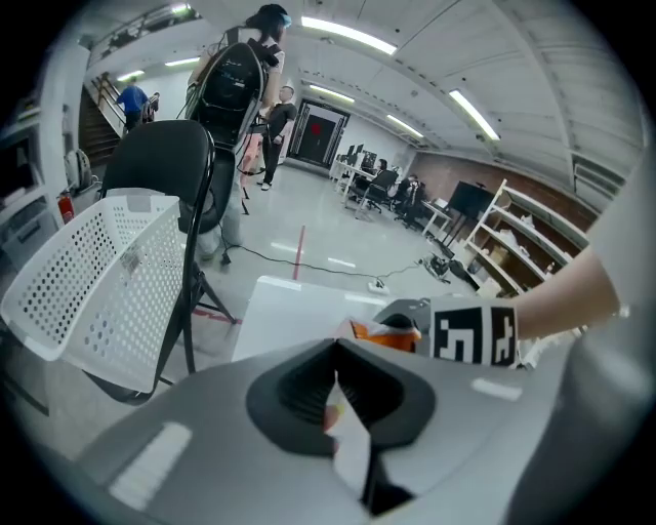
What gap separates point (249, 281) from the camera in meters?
0.894

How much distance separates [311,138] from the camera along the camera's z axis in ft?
15.100

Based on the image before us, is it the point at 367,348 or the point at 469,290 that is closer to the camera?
the point at 367,348

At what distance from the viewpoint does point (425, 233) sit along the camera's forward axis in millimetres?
3863

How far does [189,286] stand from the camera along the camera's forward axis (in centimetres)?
26.6

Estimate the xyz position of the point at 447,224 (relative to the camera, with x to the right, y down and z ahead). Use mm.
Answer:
(2955, -989, 3426)

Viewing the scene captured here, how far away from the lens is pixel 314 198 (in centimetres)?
267.3

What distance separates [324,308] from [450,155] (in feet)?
18.967

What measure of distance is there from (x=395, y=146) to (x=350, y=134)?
161.8 centimetres

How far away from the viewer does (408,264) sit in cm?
189.1

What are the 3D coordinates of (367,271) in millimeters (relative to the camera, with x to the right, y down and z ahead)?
(323, 86, 1436)

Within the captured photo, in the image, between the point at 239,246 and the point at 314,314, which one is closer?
the point at 314,314

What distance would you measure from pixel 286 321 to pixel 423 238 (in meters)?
3.881

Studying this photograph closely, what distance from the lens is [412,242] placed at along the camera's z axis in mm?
2748

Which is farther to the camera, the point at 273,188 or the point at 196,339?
the point at 273,188

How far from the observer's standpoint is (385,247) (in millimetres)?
2039

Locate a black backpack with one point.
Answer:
(234, 87)

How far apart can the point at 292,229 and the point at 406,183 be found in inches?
155.34
